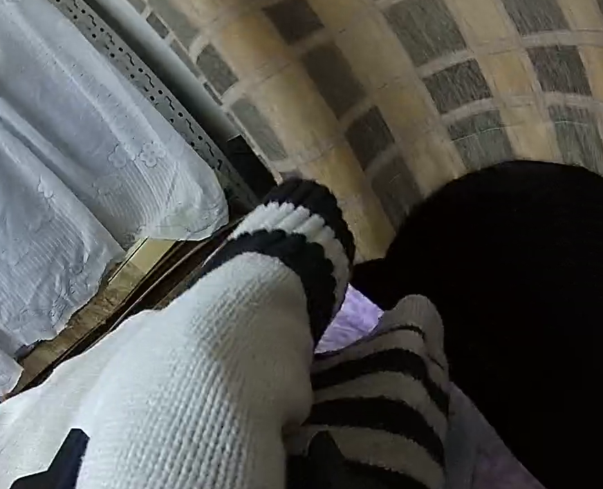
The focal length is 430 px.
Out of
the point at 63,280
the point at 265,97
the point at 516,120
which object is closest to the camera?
the point at 265,97

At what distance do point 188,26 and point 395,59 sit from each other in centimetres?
12.9

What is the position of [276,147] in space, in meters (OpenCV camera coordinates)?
(-0.013, -0.056, 0.242)

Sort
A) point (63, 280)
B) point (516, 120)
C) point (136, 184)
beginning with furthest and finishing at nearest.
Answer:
1. point (136, 184)
2. point (63, 280)
3. point (516, 120)

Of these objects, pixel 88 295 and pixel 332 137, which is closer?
pixel 332 137

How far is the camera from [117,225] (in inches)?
24.66

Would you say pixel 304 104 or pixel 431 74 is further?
pixel 431 74

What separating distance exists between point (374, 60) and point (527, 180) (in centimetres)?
12.1

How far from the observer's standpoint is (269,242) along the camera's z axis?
15.0cm

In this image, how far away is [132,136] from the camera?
625 millimetres

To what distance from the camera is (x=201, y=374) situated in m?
0.095

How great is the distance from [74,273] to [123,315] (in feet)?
0.345

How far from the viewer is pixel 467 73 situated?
24.9cm

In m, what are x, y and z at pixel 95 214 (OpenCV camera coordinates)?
(-0.313, -0.056, 0.607)

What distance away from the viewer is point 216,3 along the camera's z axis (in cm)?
19.5

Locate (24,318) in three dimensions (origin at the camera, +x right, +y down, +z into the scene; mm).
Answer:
(-421, 101, 546)

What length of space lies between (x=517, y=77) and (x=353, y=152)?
117mm

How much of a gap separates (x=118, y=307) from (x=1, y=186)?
0.901 ft

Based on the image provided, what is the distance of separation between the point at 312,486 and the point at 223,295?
0.191ft

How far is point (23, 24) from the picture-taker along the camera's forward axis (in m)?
0.549

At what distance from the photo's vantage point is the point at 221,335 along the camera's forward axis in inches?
4.16

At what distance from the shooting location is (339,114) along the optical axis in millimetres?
244

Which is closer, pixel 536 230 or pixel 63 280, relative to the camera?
pixel 536 230
